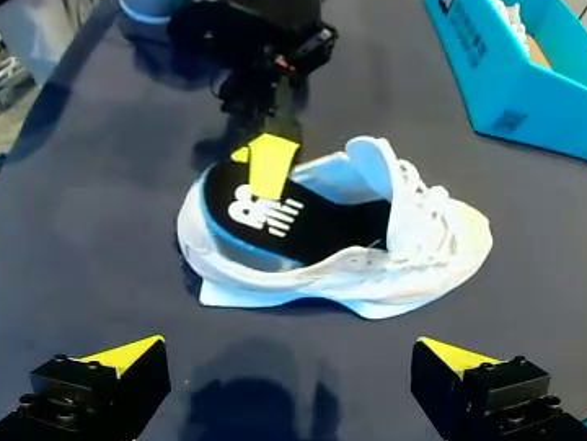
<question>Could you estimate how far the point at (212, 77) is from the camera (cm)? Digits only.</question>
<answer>41.5</answer>
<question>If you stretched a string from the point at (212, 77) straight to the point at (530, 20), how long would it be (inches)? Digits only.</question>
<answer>27.6</answer>
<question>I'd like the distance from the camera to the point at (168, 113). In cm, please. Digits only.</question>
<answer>38.6</answer>
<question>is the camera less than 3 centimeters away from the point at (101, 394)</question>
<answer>nope</answer>
